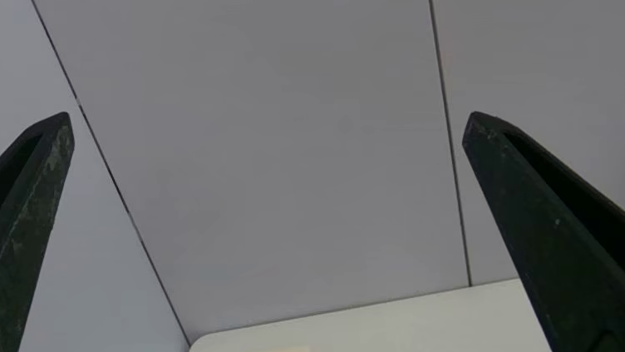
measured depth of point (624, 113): 64.9 centimetres
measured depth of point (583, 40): 59.7 centimetres
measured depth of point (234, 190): 65.6 centimetres
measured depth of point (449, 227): 71.4 centimetres
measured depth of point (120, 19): 52.8 centimetres
